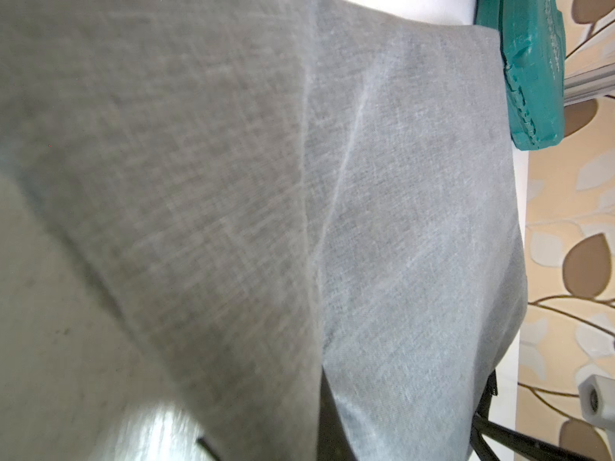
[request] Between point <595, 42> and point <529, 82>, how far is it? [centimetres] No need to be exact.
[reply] 29 cm
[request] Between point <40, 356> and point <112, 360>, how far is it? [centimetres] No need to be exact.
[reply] 2 cm
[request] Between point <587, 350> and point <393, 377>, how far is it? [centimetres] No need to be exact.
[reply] 55 cm
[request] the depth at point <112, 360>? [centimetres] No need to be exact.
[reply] 8 cm
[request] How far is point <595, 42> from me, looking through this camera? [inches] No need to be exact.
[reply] 18 in
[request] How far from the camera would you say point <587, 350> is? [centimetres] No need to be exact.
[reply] 46 cm
